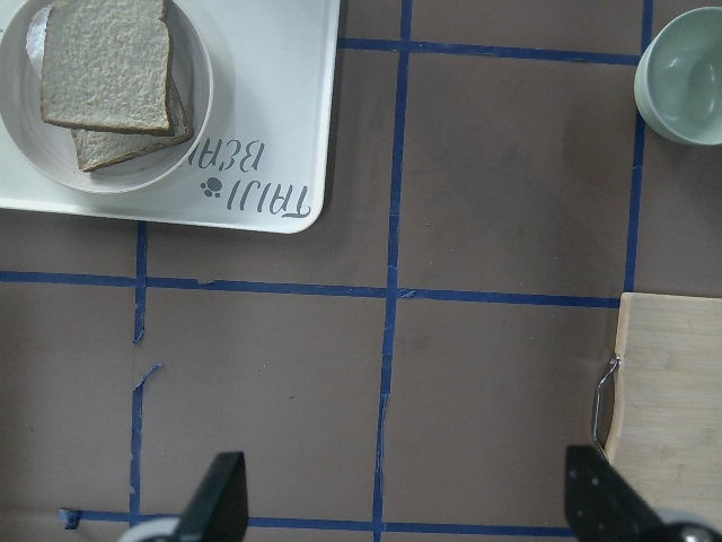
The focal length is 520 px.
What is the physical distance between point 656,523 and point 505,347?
422mm

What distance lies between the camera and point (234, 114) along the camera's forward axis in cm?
50.3

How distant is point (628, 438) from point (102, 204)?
563 millimetres

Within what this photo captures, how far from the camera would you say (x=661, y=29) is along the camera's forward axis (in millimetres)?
507

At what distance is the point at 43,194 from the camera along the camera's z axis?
19.82 inches

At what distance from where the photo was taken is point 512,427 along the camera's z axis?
530 mm

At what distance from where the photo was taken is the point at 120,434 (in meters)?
0.52

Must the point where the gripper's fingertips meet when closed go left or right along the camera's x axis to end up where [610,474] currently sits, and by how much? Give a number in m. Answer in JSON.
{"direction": "right", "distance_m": 0.048}

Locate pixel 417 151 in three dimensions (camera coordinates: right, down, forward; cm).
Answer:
(5.3, -11.6, 50.9)

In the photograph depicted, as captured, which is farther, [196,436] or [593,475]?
[196,436]

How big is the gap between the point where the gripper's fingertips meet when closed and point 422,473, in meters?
0.40

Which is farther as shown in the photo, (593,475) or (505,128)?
(505,128)

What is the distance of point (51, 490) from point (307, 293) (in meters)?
0.32

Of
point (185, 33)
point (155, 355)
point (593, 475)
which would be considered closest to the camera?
point (593, 475)

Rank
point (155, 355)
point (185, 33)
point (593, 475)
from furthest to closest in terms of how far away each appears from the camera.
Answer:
point (155, 355) → point (185, 33) → point (593, 475)

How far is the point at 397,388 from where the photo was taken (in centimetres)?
52.4

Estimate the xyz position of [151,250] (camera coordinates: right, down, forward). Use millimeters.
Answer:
(-205, -20, 509)

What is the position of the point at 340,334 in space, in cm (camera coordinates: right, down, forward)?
(-2.3, 6.3, 51.9)

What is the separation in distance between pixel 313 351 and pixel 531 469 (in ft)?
0.83

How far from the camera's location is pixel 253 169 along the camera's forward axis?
50.6 cm

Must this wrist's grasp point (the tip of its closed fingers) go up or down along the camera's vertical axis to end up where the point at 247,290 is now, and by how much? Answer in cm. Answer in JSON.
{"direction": "up", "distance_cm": 3.8}

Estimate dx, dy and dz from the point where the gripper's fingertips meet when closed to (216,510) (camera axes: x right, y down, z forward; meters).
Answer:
(-0.045, -0.004, -0.043)

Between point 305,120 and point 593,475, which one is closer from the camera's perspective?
point 593,475

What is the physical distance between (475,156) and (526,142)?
51 mm

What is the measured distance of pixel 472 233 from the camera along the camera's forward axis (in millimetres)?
516

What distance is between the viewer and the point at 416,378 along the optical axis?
524 millimetres

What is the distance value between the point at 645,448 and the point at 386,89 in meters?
0.44
